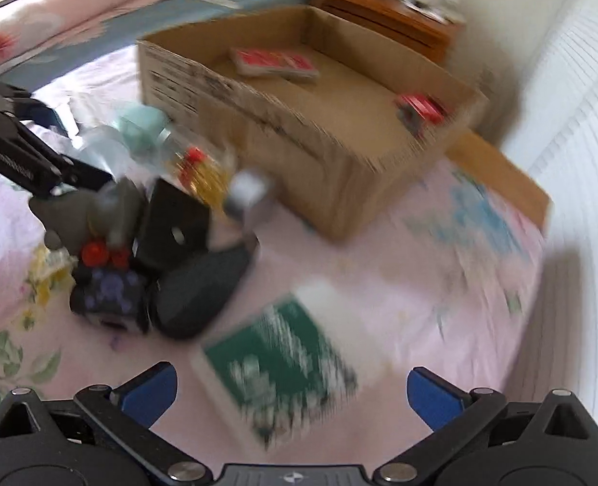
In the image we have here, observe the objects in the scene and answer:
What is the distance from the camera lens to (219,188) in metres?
0.228

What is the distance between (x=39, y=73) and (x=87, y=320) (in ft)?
1.794

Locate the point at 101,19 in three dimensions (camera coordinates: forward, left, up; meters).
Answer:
(0.595, 0.427, 0.515)

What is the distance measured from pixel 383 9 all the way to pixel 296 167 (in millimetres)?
946

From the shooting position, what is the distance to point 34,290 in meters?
0.177

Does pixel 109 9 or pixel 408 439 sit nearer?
pixel 408 439

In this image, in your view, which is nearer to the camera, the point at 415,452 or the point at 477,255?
the point at 415,452

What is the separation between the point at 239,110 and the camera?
21.6cm

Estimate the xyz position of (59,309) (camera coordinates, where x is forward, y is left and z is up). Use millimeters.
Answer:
(174, 141, -35)

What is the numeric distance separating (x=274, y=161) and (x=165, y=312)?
4.48 inches

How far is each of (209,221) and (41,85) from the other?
1.620 ft

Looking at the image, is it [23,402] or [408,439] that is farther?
[408,439]

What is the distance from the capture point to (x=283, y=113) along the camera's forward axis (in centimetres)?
19.5

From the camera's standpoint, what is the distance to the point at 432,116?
0.987 ft

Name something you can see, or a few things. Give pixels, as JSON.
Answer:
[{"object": "blurred green-labelled bottle", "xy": [286, 374]}]

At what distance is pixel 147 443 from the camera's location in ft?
0.192

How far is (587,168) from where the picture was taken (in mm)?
405

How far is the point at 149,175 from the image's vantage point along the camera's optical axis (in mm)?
247
